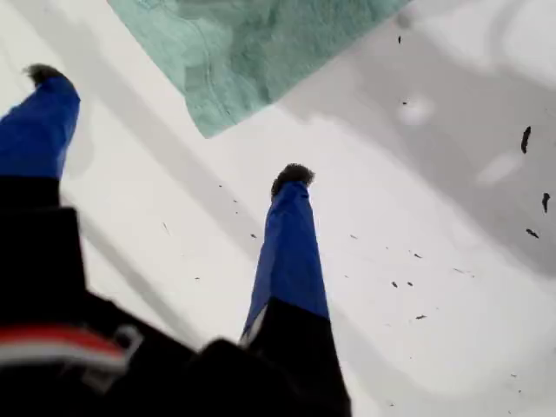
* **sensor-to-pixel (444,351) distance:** 24.2 cm.
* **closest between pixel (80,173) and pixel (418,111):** Pixel (418,111).
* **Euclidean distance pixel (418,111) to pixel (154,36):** 14.4 cm.
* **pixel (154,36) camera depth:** 23.0 cm.
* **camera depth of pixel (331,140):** 20.8 cm.
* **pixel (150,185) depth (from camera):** 30.1 cm.
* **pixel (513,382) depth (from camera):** 23.1 cm.
